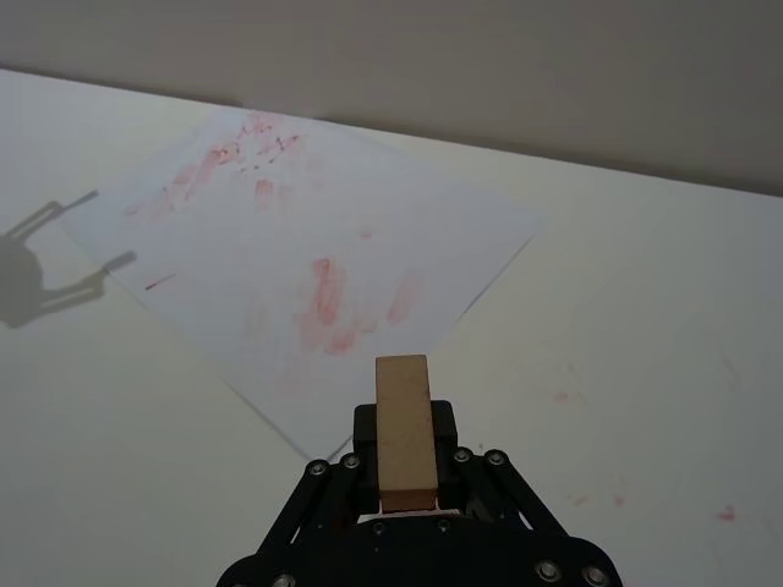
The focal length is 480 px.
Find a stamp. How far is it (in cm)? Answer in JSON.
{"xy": [405, 428], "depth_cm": 15.1}
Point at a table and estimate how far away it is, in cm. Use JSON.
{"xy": [576, 399], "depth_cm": 23.8}
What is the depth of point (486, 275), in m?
0.285
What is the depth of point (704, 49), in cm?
26.5
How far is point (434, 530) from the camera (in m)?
0.109
